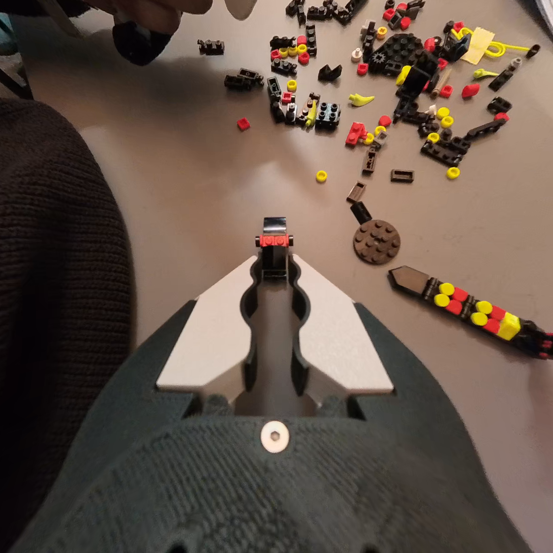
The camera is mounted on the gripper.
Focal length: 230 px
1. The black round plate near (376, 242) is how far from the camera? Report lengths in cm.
Roughly 16.4 centimetres.
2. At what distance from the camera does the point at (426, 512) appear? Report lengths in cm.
Roughly 4.0 centimetres.
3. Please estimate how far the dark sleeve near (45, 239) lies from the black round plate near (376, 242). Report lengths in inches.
Roughly 8.0 inches.
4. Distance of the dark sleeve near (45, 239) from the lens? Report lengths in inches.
Roughly 5.1 inches.
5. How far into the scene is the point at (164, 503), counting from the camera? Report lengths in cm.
Roughly 4.1 centimetres.
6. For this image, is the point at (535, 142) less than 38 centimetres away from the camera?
Yes.
